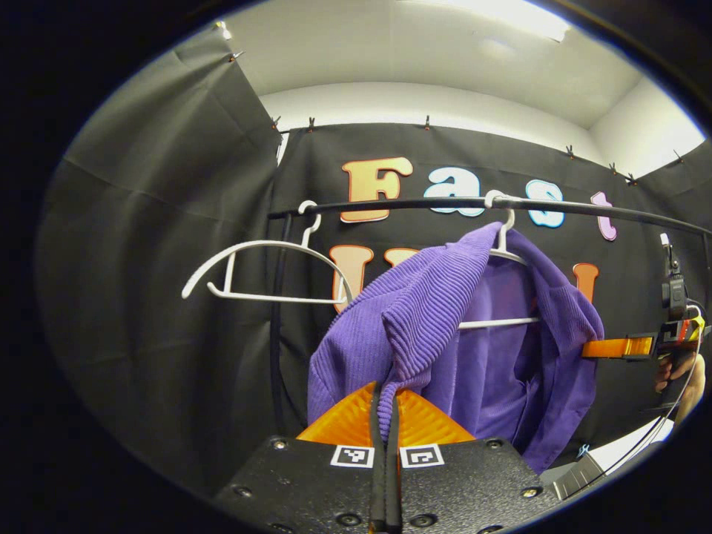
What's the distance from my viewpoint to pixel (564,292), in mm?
The depth is 193 mm.

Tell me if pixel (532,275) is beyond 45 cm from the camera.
no

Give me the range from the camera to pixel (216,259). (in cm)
23.5 cm from the camera.

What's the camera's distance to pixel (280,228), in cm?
Pixel (280,228) sits about 89.7 cm away.

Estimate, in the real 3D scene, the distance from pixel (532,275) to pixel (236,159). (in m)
Best guess: 0.908 m.

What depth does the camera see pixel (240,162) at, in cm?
The depth is 71.3 cm.

